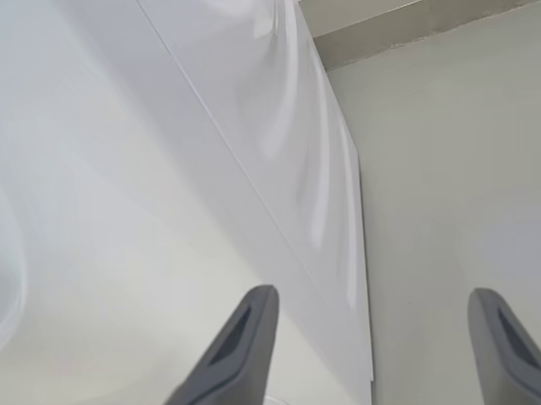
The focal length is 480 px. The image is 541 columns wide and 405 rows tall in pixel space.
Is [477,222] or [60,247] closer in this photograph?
[60,247]

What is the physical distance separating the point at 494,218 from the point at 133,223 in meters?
0.40

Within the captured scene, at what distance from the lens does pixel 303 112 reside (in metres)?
0.44

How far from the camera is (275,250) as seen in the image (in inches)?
11.44

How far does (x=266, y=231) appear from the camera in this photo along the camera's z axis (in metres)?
0.29

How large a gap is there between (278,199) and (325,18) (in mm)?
635

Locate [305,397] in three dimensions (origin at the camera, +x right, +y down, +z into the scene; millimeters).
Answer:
(27, 150, 363)

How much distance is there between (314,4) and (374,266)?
0.59 meters

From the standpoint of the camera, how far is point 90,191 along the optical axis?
23.4 centimetres

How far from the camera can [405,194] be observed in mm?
584

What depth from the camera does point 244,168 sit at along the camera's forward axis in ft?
0.91

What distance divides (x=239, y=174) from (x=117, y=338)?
13.6 centimetres

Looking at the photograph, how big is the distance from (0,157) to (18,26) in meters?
0.06

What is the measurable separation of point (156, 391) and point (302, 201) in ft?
0.58

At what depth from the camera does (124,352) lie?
328 millimetres

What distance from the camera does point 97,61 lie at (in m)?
0.19

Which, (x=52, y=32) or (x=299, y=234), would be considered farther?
(x=299, y=234)

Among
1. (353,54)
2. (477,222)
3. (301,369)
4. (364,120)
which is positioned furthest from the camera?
(353,54)

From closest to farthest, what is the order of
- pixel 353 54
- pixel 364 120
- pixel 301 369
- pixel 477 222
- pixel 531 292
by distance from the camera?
pixel 301 369 → pixel 531 292 → pixel 477 222 → pixel 364 120 → pixel 353 54

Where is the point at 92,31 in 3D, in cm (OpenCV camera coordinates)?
(-6.3, -6.1, 18.8)

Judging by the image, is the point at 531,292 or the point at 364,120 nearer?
the point at 531,292

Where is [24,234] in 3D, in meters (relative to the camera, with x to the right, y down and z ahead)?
(-0.118, 0.016, 0.256)

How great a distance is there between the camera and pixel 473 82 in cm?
66.6
